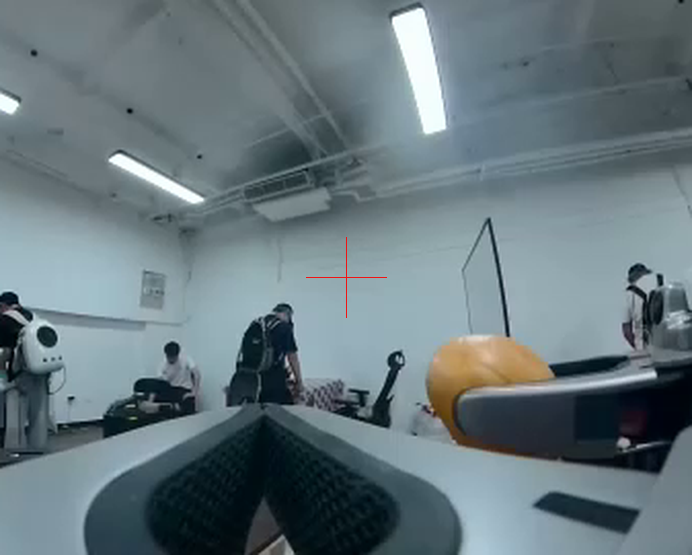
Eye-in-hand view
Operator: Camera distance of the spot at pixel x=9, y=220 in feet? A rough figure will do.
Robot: 7 feet
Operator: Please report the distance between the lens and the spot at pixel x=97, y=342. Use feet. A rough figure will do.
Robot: 11 feet
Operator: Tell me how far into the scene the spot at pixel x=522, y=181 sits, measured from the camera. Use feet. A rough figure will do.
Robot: 13 feet
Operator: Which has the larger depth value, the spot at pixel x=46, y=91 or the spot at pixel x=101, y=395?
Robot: the spot at pixel x=101, y=395
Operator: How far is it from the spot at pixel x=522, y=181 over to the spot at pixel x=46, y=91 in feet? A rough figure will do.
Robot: 19 feet
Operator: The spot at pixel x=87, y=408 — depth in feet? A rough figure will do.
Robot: 10 feet
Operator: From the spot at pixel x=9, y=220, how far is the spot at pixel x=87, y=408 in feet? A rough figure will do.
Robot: 9 feet
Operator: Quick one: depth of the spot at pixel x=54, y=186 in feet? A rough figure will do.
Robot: 9 feet
